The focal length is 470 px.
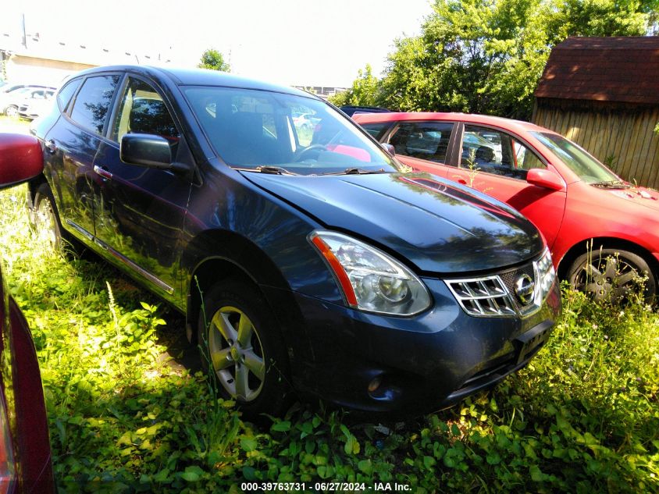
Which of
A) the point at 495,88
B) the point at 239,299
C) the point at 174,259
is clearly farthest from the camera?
the point at 495,88

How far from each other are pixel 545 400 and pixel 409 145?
3567 millimetres

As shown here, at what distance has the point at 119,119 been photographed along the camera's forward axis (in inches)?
127

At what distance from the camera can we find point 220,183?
2.36 meters

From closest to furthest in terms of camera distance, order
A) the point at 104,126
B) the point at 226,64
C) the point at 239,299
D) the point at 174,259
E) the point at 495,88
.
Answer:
the point at 239,299 → the point at 174,259 → the point at 104,126 → the point at 495,88 → the point at 226,64

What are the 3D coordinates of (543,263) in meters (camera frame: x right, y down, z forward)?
(1.12, 0.09, 2.47)

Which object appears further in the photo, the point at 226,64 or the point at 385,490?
the point at 226,64

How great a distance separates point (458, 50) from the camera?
67.7ft

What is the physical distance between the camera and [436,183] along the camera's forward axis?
3048 mm

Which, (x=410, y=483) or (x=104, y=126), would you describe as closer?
(x=410, y=483)

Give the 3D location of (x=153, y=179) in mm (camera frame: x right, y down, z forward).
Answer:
(-1026, -396, 2733)

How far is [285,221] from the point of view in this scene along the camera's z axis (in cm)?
205

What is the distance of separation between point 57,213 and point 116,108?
3.98 feet

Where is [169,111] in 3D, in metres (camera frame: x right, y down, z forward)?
(-0.95, -0.80, 2.78)

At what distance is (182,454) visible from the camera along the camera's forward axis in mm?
1977

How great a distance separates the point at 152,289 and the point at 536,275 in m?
2.17

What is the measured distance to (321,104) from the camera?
3.65 meters

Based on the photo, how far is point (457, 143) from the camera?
501 centimetres

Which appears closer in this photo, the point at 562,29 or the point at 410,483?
the point at 410,483

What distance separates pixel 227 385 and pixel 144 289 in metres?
1.34

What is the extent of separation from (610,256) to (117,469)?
3647 mm

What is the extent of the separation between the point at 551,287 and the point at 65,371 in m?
2.61

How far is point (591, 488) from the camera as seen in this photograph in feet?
6.46
